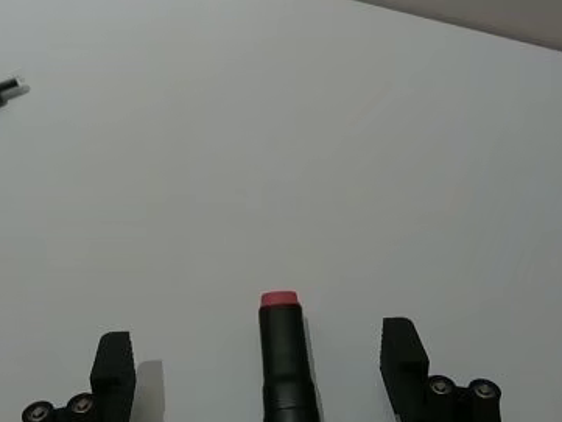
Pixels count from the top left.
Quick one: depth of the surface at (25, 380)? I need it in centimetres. 19.3 cm.
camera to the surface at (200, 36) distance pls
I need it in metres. 0.284 m.
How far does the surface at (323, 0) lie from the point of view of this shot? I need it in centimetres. 29.5 cm.
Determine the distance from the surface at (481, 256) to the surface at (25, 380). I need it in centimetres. 15.7 cm.
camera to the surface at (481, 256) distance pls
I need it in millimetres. 218 mm.
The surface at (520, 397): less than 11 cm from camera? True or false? False.
